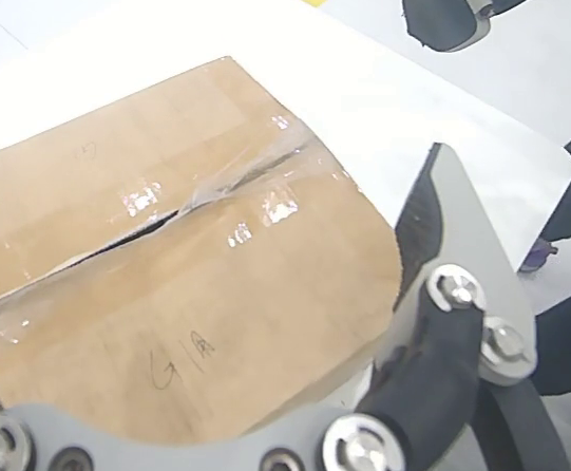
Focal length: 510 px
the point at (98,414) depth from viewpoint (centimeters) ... 26.5
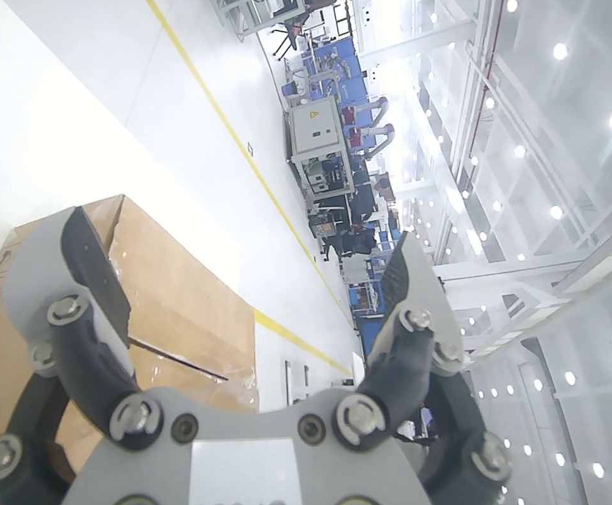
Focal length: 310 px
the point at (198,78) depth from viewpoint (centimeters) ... 212.1
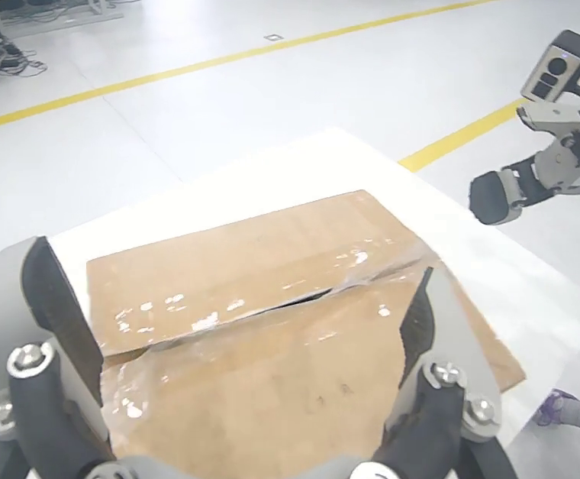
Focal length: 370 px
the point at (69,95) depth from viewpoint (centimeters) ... 203.1
